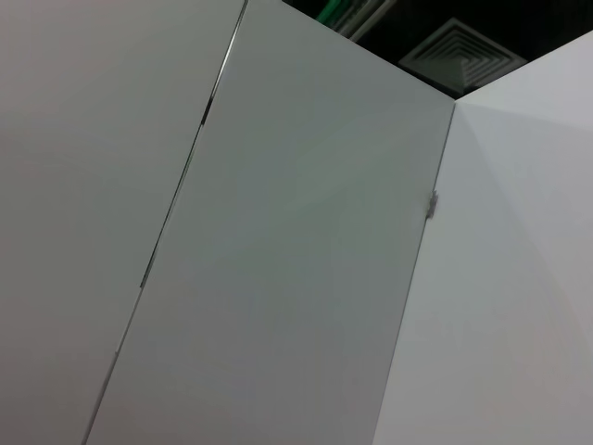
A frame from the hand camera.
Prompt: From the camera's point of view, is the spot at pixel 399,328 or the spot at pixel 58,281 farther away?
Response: The spot at pixel 399,328.

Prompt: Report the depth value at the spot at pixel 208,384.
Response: 772 millimetres.

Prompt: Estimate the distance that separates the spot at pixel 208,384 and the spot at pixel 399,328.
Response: 326 millimetres.

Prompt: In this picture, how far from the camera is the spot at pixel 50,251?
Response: 717 millimetres.

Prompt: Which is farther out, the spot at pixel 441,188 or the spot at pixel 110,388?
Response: The spot at pixel 441,188.

